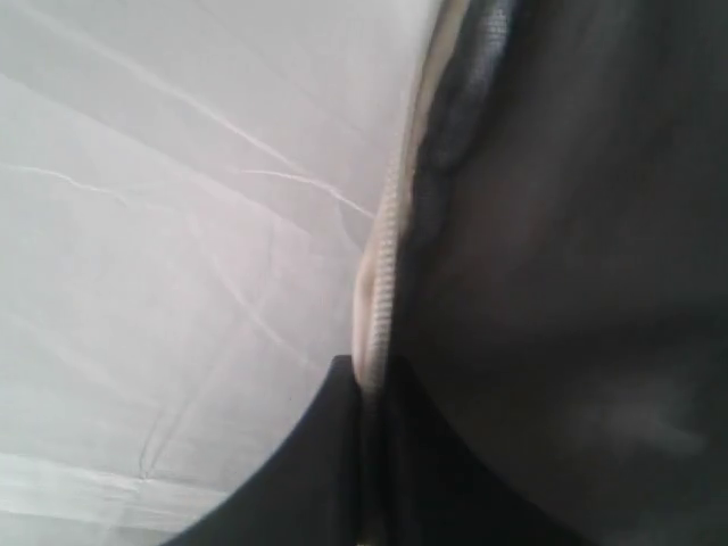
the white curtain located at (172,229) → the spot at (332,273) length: 15 cm
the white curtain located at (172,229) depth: 45 cm
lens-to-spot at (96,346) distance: 47 cm
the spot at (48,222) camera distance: 42 cm
